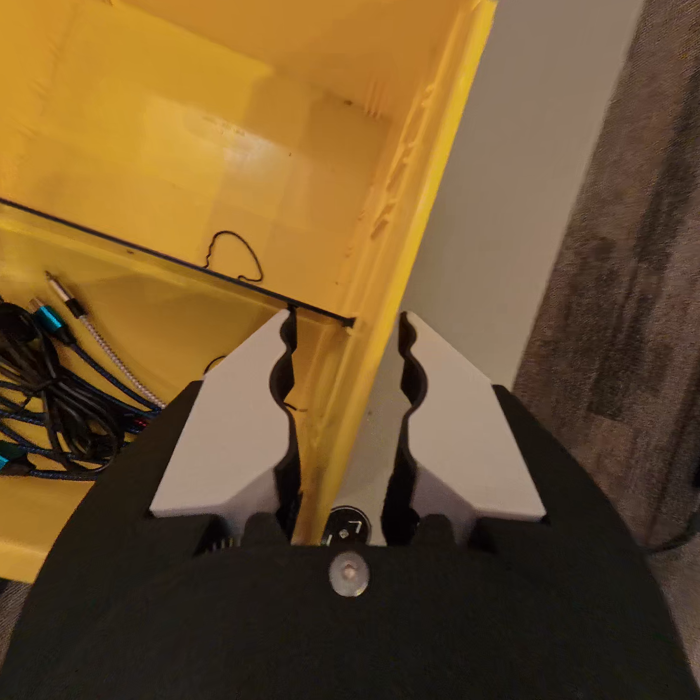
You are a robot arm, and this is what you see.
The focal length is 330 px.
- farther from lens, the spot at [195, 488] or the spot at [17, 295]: the spot at [17, 295]
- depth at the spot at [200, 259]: 7.6 in
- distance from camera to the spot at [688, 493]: 41.5 in
